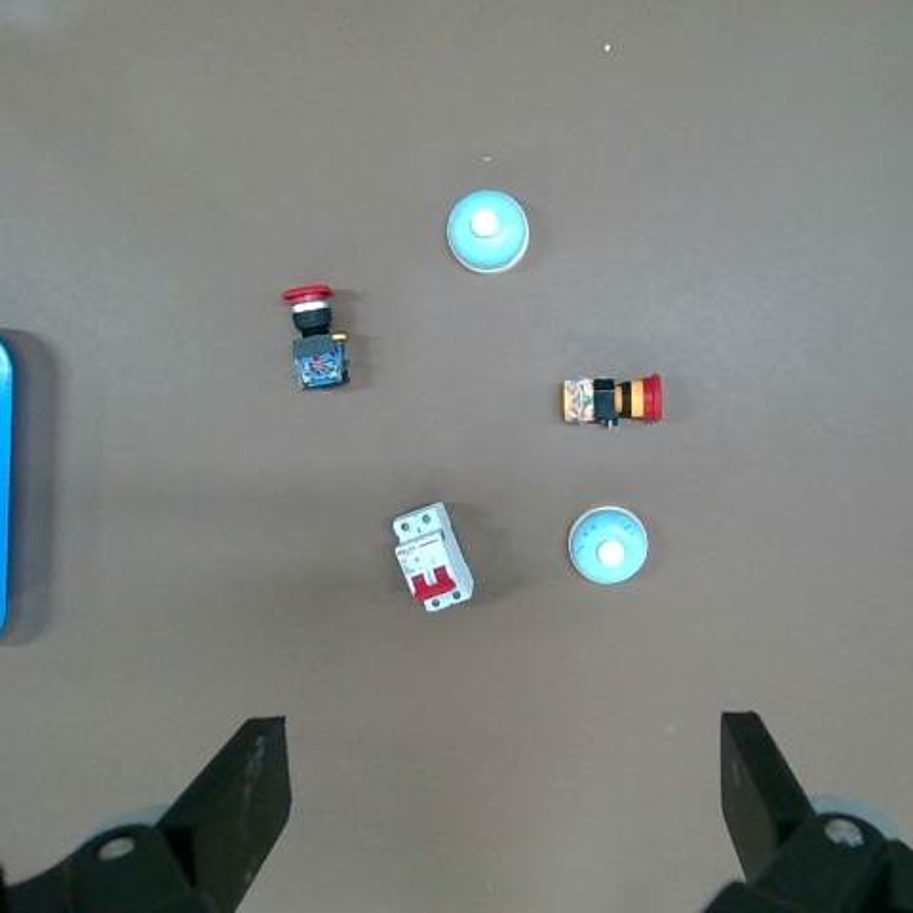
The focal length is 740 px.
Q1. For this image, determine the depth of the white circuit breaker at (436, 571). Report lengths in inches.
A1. 21.5 inches

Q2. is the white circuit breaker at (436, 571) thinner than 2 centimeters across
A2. no

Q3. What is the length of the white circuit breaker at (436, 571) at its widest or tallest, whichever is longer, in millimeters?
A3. 75 millimeters

